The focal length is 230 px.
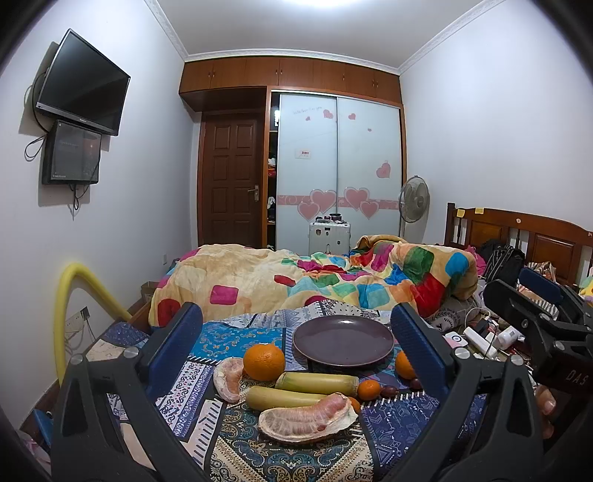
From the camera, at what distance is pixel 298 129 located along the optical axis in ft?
7.133

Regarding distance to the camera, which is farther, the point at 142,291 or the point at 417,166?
the point at 417,166

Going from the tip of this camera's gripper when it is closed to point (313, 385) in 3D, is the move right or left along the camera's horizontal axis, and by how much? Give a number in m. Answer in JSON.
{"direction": "right", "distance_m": 0.023}

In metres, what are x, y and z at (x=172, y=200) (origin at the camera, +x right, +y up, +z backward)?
(-1.351, 0.419, -2.180)

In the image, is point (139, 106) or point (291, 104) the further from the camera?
point (291, 104)

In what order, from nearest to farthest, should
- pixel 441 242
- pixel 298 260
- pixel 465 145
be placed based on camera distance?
pixel 298 260 < pixel 465 145 < pixel 441 242

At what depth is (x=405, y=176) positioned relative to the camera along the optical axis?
7.570 ft

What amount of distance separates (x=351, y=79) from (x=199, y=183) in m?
2.264

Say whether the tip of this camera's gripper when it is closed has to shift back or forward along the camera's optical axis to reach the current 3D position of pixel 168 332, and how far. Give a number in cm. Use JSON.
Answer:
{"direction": "back", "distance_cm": 5.1}

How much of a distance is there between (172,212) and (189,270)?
1.722 meters

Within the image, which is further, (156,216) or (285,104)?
(285,104)

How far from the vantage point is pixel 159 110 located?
5.204 ft

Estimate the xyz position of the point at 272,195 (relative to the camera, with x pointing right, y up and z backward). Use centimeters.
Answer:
(-26.1, 45.2, -233.4)

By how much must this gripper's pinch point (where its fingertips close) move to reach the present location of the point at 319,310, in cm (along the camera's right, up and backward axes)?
(6.1, -16.4, -48.4)

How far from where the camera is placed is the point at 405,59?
1.791 meters

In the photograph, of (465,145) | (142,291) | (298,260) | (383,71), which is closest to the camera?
(298,260)

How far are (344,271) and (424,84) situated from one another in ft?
6.972

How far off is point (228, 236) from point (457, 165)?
2653 mm

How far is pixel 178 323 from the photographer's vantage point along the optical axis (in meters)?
0.087

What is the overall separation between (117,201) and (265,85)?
1832 mm

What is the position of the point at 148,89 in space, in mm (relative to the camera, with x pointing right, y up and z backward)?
(-1261, 1263, -1297)

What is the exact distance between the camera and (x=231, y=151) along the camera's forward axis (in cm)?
268.3

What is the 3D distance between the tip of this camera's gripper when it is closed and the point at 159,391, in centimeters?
9.0

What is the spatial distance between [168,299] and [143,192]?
134.4 centimetres

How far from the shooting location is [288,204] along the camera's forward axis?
2.287 meters

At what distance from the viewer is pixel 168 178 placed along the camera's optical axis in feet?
6.718

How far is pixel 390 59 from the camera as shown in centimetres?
186.9
